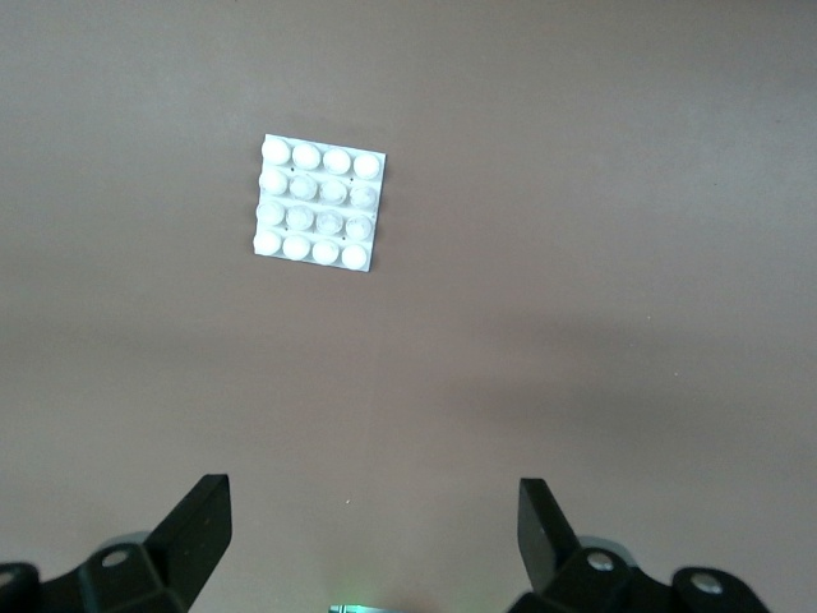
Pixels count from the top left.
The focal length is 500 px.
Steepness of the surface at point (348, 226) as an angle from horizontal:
3°
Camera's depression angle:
77°
